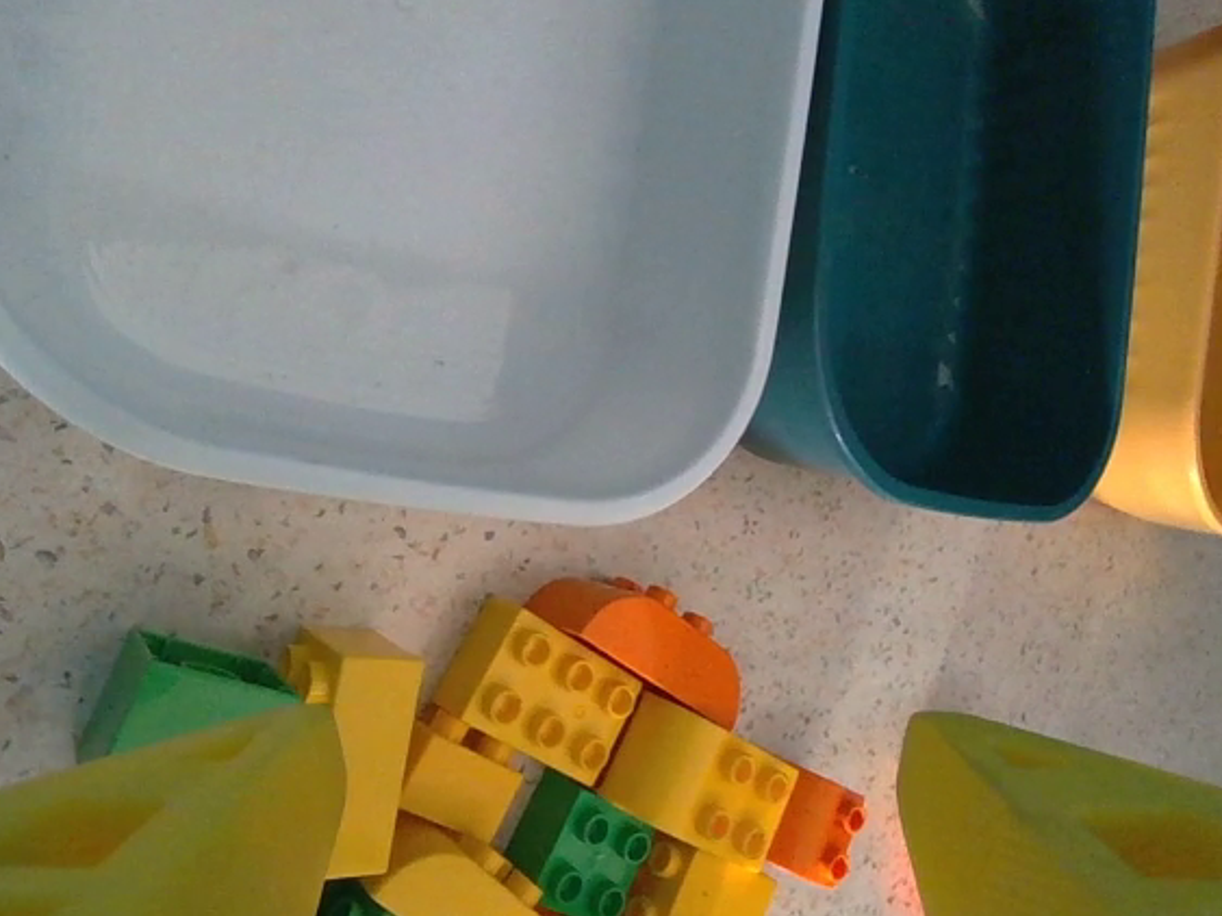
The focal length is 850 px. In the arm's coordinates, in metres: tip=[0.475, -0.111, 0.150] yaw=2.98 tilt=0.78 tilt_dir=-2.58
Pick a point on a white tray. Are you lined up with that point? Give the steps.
White tray: at (348, 183)
Going straight down, the gripper lands at: (287, 587)
Offset right in the picture ~ 0.012 m
Offset up in the picture ~ 0.098 m
Picture right, in the arm's axes = (cos(yaw), sin(yaw)) = (cos(2.98), sin(2.98)) = (-0.987, 0.161)
Picture up, in the arm's axes = (-sin(yaw), cos(yaw)) = (-0.161, -0.987)
Move = offset right * picture right + offset up * picture up = 0.012 * (-0.987, 0.161) + 0.098 * (-0.161, -0.987) = (-0.028, -0.095) m
New position = tip + move = (0.475, -0.111) + (-0.028, -0.095) = (0.447, -0.206) m
Length of the move = sqrt((-0.028)**2 + (-0.095)**2) = 0.099 m
Lined up (within 0.02 m)? 0.099 >= 0.02, so no
